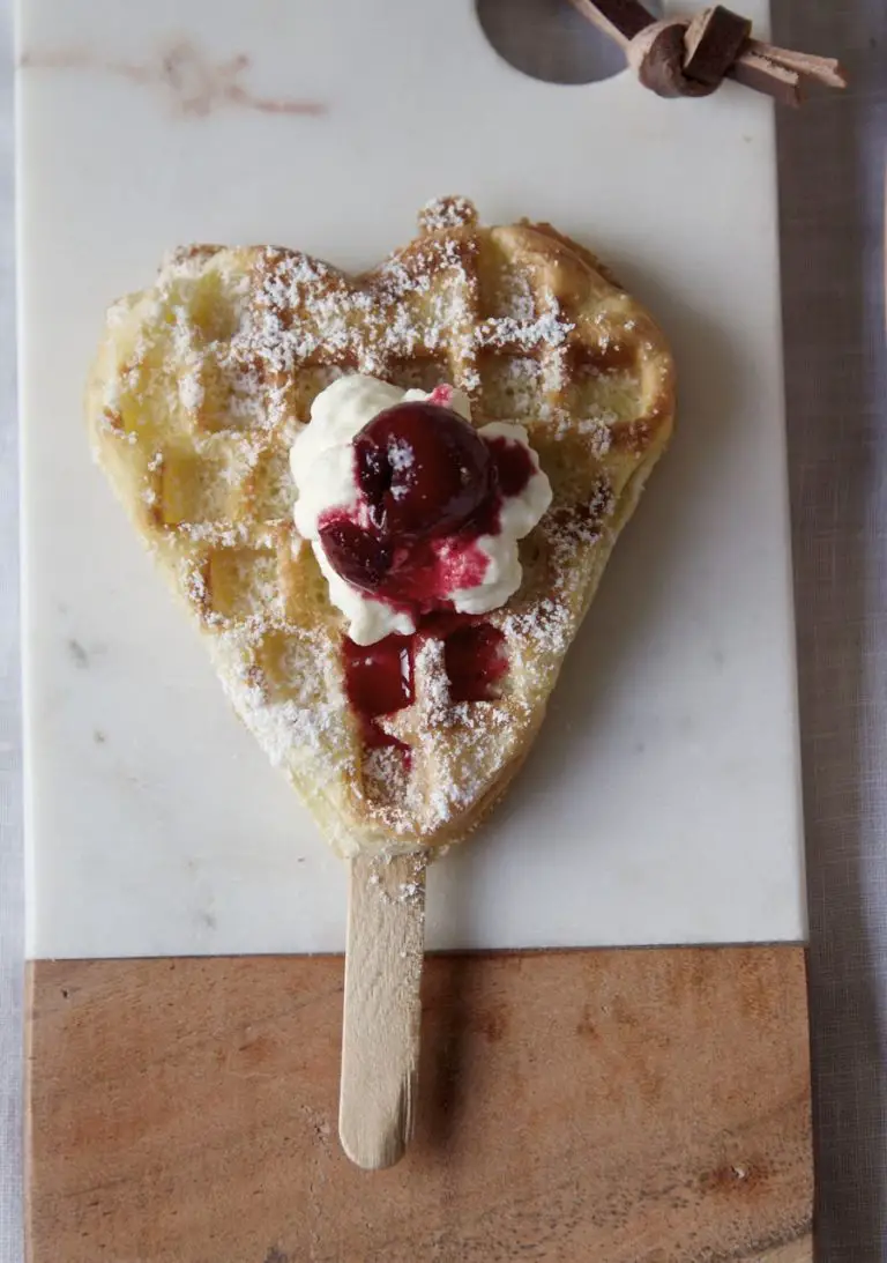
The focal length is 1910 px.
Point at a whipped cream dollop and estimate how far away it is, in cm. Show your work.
Position in the image: (409, 556)
Edge pixels: (305, 426), (513, 594)
Apparent span = √((513 − 305)² + (594 − 426)²) = 267 px
True span ≈ 3.8 cm
Depth = focal length × true span ÷ apparent span = 1910 × 3.8 ÷ 267 = 27.2 cm
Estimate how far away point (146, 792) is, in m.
0.29
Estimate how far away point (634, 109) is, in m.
0.31
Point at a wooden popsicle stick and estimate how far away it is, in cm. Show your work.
Position in the image: (382, 1008)
Edge pixels: (372, 1169), (393, 856)
Apparent span = √((393 − 372)² + (1169 − 856)²) = 314 px
True span ≈ 4.7 cm
Depth = focal length × true span ÷ apparent span = 1910 × 4.7 ÷ 314 = 28.6 cm
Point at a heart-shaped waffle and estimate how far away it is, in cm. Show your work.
Position in the image: (233, 487)
Edge pixels: (359, 851), (435, 203)
Apparent span = √((435 − 359)² + (851 − 203)²) = 652 px
True span ≈ 9.8 cm
Depth = focal length × true span ÷ apparent span = 1910 × 9.8 ÷ 652 = 28.7 cm
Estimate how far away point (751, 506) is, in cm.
30.3
